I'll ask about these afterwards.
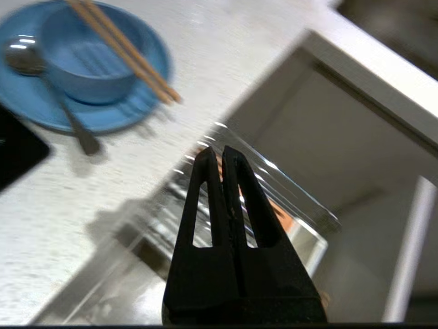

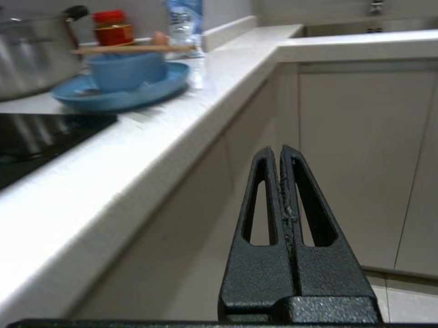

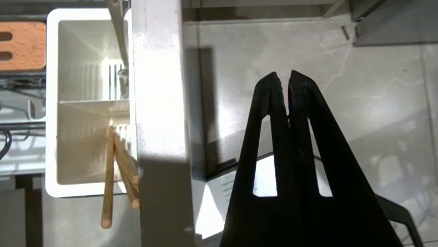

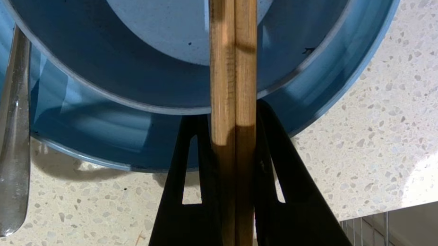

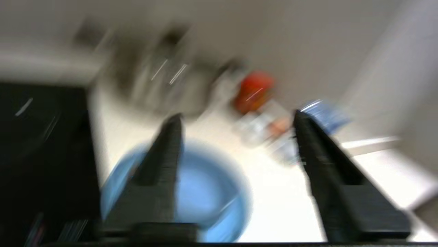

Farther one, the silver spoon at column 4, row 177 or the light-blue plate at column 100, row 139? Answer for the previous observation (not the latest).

the light-blue plate

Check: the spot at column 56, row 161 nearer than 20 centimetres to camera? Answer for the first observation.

no

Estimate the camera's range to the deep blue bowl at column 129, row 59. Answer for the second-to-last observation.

13.4 centimetres

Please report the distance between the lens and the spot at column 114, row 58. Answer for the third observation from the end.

42.0 centimetres

